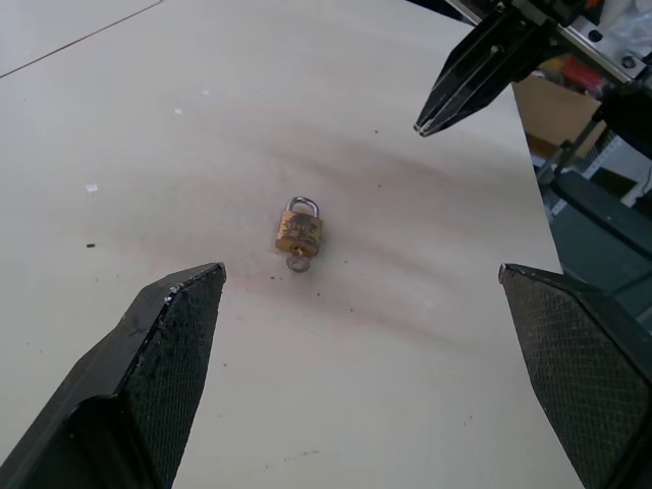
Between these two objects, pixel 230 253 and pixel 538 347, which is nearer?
pixel 538 347

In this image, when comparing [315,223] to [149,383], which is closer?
[149,383]

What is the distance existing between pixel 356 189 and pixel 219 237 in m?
0.100

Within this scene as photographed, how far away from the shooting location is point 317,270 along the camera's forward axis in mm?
210

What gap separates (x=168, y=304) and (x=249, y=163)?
0.194m

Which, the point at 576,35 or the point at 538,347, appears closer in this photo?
the point at 538,347

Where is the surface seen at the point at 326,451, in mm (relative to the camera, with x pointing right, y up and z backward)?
(0, -77, -150)

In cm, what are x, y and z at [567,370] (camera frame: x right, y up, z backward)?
(4.5, -2.3, -7.4)

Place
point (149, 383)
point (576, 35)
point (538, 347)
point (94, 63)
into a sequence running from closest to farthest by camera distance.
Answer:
1. point (149, 383)
2. point (538, 347)
3. point (576, 35)
4. point (94, 63)

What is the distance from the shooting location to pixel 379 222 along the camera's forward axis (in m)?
0.248

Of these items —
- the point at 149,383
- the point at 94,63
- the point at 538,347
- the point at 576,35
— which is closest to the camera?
the point at 149,383

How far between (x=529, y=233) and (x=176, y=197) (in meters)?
0.238

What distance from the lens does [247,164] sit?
25.3cm

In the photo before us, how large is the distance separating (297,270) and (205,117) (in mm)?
140

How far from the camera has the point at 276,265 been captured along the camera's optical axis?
0.205 metres

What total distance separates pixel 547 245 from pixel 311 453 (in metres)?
0.226

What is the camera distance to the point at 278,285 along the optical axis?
197 mm

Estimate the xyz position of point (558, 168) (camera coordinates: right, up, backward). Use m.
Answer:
(0.614, 0.204, -1.053)

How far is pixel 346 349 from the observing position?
7.19 inches

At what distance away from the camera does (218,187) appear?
0.233 metres

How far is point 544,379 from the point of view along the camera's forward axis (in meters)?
0.083

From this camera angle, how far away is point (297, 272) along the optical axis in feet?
0.675

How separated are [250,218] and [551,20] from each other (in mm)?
172
